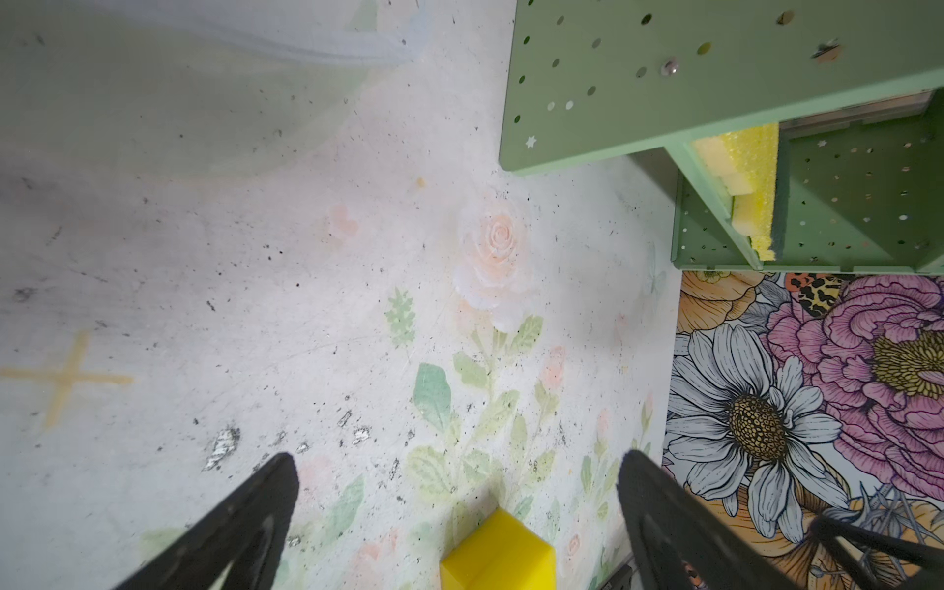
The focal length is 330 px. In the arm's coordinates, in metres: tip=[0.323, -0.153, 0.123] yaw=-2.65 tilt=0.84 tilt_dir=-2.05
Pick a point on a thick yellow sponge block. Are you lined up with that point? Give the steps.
Thick yellow sponge block: pixel (497, 554)
Where the gripper would land if lowered vertically: (313, 381)
Error right in the image ~ 0.127 m
Error up in the image ~ -0.147 m
Image right, in the arm's axes = (cos(yaw), sin(yaw)) = (cos(-2.65), sin(-2.65)) = (-0.882, -0.472)
Image up, in the arm's axes = (-sin(yaw), cos(yaw)) = (0.472, -0.882)
Move = error right * image right + error up * image up = 0.127 * (-0.882, -0.472) + (-0.147) * (0.472, -0.882) = (-0.181, 0.070) m
Target = tip + move = (0.323, -0.153) + (-0.181, 0.070) = (0.142, -0.083) m
Distance to move = sqrt((-0.181)**2 + 0.070**2) = 0.194 m
Lined up (within 0.02 m)? 0.194 >= 0.02, so no
